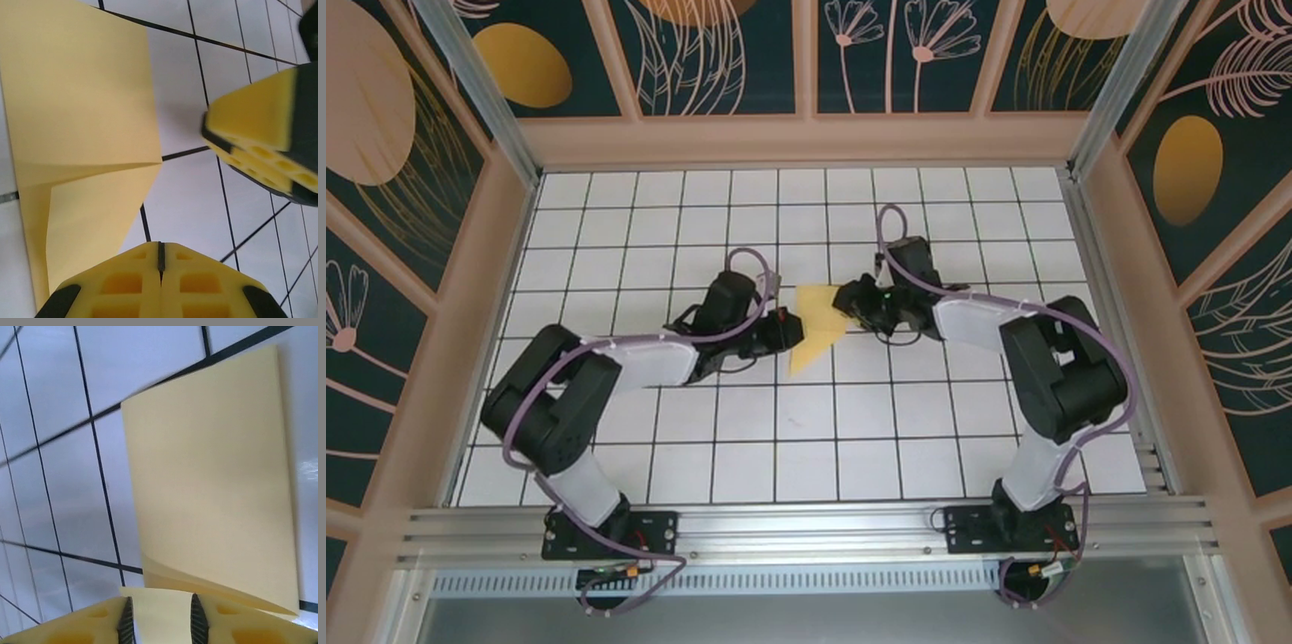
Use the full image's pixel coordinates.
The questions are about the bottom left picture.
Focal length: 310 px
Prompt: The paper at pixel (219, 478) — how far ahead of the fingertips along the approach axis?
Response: approx. 2.2 in

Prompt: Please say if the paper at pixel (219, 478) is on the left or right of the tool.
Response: right

